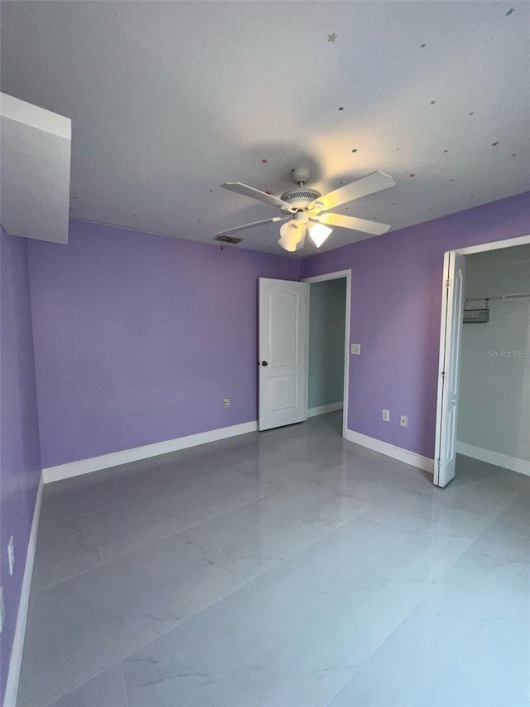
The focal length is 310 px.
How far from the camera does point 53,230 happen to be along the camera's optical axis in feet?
5.76

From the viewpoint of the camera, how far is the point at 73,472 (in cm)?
286

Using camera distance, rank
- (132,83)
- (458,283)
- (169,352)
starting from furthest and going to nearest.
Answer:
(169,352), (458,283), (132,83)

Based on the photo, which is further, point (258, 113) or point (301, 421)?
point (301, 421)

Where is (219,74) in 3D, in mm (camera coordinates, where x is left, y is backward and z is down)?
(179, -1215, -1110)

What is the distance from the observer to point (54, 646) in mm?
1350

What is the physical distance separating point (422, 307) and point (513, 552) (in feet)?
6.53

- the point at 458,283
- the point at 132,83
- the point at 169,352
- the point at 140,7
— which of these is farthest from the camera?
the point at 169,352

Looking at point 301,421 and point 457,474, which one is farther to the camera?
point 301,421

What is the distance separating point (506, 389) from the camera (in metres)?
3.04

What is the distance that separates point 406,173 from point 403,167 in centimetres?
10

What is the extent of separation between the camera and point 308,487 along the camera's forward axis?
2670 mm

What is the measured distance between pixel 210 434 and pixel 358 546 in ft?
7.16

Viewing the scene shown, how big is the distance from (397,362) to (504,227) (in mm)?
1444

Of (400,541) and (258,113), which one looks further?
(400,541)

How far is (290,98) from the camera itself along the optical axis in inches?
52.6

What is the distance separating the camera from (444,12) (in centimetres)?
99

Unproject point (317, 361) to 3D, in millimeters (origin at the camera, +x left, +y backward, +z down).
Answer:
(-826, -4801, 130)

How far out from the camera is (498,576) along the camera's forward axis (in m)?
1.72

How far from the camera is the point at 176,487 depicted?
267cm

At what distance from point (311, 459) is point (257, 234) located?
2.44 m

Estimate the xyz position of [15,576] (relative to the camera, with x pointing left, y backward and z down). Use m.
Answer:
(1.10, -1.35, 0.98)

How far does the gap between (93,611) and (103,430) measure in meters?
1.73
